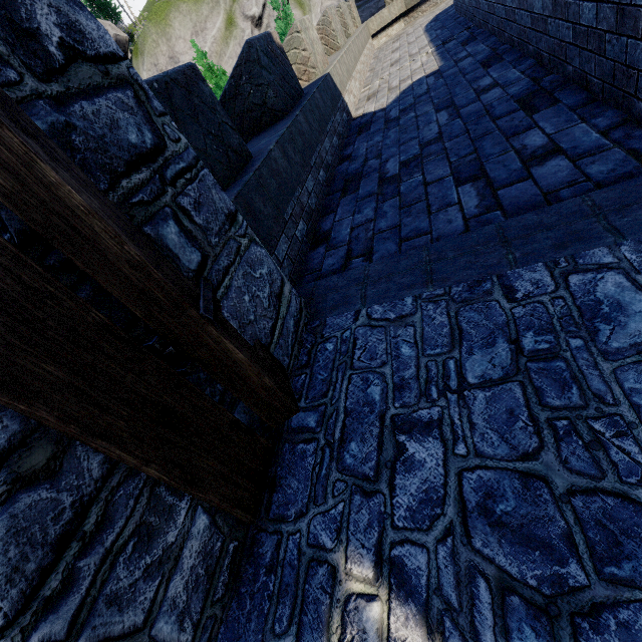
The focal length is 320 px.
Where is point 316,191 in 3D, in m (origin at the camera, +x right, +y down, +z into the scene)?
(-0.06, -1.80, 4.44)

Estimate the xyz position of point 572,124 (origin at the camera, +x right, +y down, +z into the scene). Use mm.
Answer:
(2264, -1767, 2893)

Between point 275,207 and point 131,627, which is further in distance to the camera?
point 275,207

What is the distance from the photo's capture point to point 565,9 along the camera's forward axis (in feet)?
10.5

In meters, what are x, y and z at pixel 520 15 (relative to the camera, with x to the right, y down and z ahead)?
(2.80, -4.30, 4.52)

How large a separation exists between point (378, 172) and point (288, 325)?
310cm

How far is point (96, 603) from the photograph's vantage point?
105cm

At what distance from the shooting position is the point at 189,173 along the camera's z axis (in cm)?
188

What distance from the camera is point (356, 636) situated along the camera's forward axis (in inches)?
48.4

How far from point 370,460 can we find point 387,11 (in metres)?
19.3

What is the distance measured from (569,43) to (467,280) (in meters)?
3.18

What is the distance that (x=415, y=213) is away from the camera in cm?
317

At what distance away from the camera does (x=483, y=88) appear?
4.67 m

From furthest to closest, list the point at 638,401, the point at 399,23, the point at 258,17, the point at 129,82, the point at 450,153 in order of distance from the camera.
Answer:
the point at 258,17 > the point at 399,23 > the point at 450,153 > the point at 129,82 > the point at 638,401

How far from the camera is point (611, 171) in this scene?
7.48ft

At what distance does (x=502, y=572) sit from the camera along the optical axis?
116 centimetres

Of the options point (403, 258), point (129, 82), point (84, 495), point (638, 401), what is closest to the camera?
point (84, 495)

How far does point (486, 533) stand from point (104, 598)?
4.54ft

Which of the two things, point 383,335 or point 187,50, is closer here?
point 383,335

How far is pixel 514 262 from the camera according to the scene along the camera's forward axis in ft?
6.89

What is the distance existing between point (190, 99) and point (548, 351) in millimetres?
3474

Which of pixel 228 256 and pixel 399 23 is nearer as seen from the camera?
pixel 228 256

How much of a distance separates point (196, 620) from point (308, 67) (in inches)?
338
